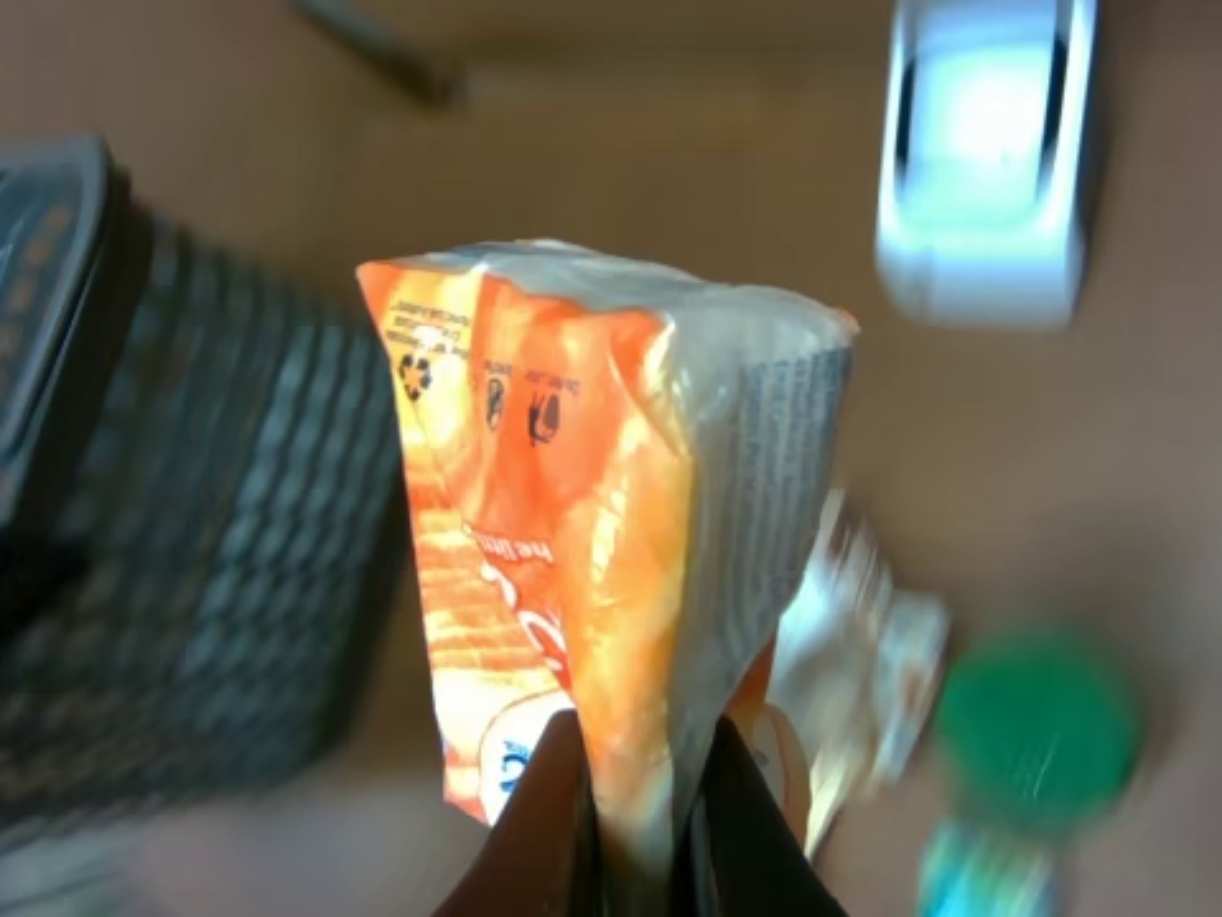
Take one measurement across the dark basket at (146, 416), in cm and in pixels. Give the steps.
Real size ≈ 36.5 cm
Edges: (132, 197), (132, 816)
Size in pixels = 816 - 197 = 619 px
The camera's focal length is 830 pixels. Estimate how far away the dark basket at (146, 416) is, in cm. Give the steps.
Depth = focal length × real size / size in pixels = 830 × 36.5 / 619 = 48.9 cm
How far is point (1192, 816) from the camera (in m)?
0.32
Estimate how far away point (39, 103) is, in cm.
68.2
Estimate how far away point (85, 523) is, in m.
0.44
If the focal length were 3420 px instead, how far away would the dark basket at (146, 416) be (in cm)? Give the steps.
Depth = focal length × real size / size in pixels = 3420 × 36.5 / 619 = 201.7 cm
